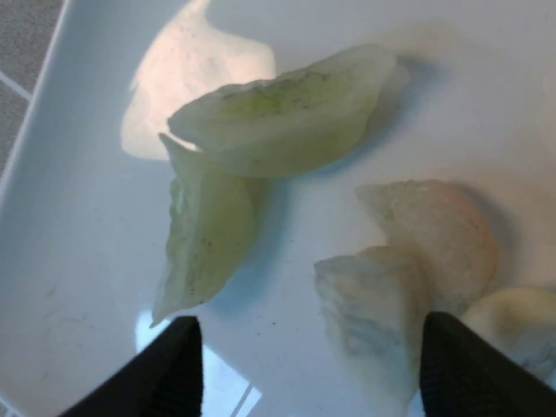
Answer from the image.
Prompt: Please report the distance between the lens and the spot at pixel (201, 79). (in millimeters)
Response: 169

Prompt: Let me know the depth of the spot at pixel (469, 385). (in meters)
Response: 0.087

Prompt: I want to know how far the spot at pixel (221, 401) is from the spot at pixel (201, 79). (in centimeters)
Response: 10.8

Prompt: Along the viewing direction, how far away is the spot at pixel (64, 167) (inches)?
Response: 7.2

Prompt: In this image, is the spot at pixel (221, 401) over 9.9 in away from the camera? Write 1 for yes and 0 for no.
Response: 0

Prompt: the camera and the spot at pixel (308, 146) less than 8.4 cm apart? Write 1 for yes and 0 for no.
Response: 0

